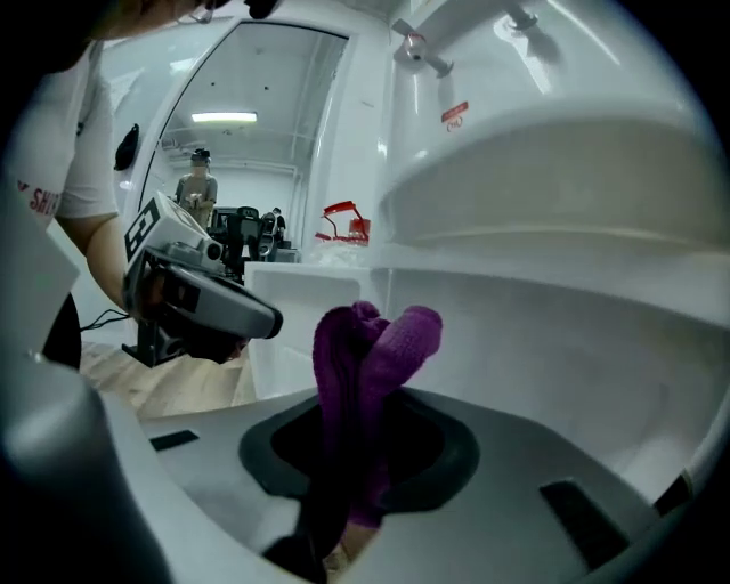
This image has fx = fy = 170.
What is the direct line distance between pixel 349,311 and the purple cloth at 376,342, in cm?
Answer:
2.1 cm.
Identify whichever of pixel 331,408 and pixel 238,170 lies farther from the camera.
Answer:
Pixel 238,170.
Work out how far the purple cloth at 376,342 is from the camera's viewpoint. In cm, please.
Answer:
8.2 cm.
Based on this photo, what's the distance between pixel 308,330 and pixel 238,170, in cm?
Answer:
523.2 cm.
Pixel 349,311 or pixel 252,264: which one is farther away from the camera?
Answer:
Pixel 252,264.
